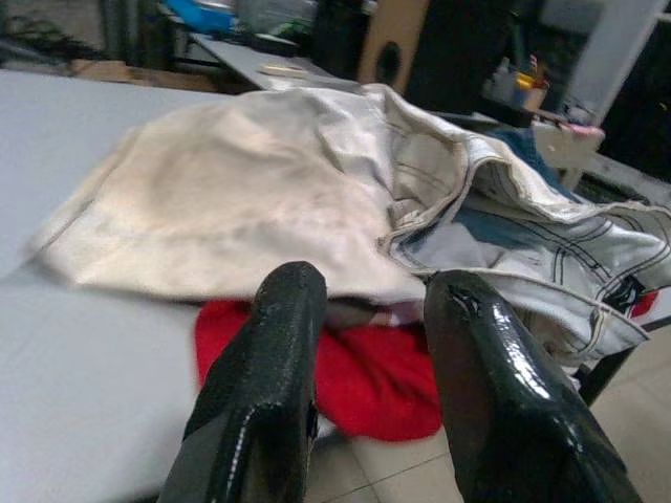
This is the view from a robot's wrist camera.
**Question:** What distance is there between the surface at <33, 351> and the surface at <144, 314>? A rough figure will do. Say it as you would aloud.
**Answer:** Fifty-five millimetres

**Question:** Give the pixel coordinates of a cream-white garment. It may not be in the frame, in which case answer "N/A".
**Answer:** <230, 199>

